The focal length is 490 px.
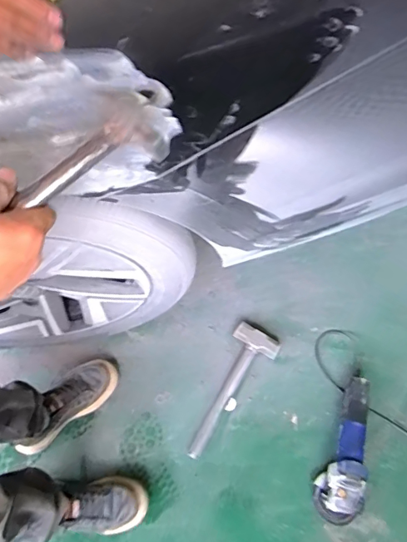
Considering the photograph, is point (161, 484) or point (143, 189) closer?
point (143, 189)

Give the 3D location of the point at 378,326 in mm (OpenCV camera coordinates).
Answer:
(414, 131, 1146)

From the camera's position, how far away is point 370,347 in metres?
1.125

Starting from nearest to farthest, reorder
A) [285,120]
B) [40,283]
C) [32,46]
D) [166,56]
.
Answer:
1. [32,46]
2. [166,56]
3. [285,120]
4. [40,283]

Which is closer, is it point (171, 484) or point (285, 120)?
point (285, 120)

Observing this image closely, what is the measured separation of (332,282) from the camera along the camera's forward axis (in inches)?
46.67

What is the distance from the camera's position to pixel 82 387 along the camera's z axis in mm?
1081

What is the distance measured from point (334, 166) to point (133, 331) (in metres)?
0.673

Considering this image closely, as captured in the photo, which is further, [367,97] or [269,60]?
[367,97]

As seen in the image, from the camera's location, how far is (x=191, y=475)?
41.13 inches

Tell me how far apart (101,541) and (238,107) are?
923 mm

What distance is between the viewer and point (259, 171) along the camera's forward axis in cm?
63.1

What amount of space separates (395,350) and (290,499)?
0.411 meters

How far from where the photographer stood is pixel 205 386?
3.707ft

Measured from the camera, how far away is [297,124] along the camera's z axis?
0.578 metres

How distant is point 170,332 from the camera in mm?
1199

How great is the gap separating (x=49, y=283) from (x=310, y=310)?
610 mm

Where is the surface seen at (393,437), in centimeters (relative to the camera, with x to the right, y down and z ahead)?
(41.1, 36.1, 104.1)

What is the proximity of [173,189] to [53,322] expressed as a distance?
580mm

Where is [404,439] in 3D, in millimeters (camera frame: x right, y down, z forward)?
(430, 361, 1030)

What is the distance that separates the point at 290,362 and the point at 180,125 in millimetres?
746

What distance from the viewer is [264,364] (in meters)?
1.137

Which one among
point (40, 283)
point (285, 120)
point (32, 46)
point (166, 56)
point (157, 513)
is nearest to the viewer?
point (32, 46)
